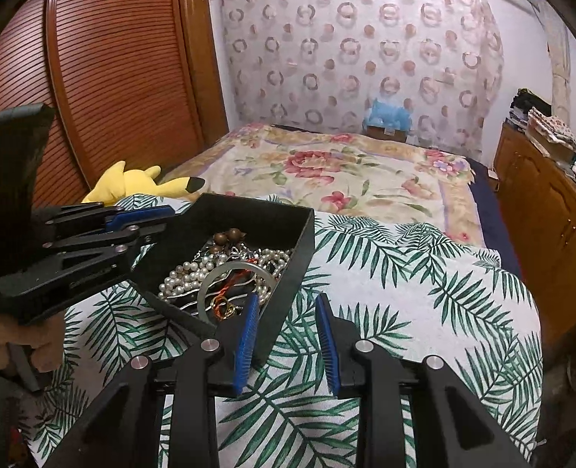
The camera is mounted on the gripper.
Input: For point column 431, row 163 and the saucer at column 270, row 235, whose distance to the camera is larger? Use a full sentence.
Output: I can't tell, because I don't see any saucer.
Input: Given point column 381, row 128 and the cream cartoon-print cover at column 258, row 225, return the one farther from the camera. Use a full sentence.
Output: No cream cartoon-print cover in view, so I can't say.
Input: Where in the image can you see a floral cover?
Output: column 327, row 167
